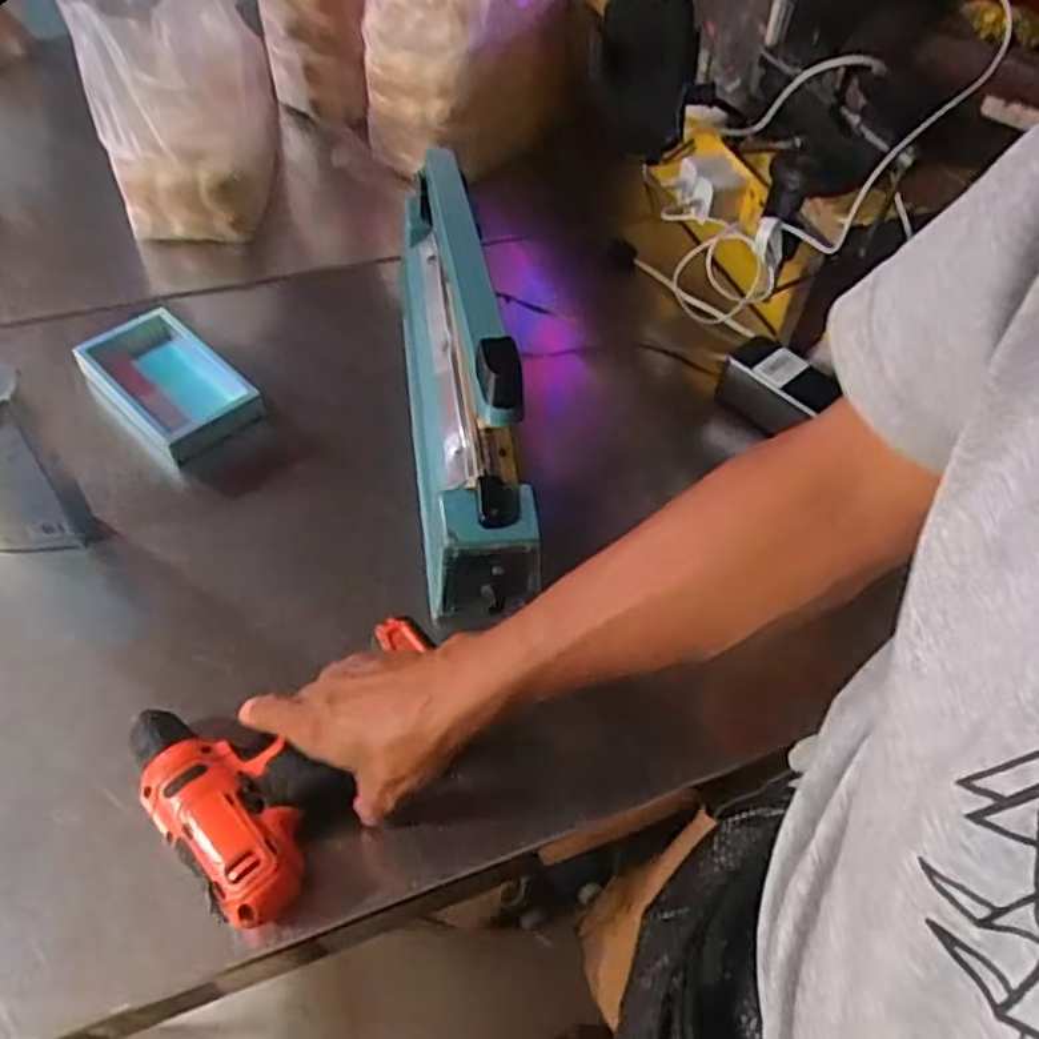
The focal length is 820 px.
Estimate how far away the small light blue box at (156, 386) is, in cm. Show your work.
Endpoints: (112, 328), (224, 439)
Physical size ≈ 13.9 cm
Size in pixels = √((224 - 112)² + (439 - 328)²) = 158 px
Distance from the camera = focal length × physical size / size in pixels = 820 × 13.9 / 158 = 72.1 cm
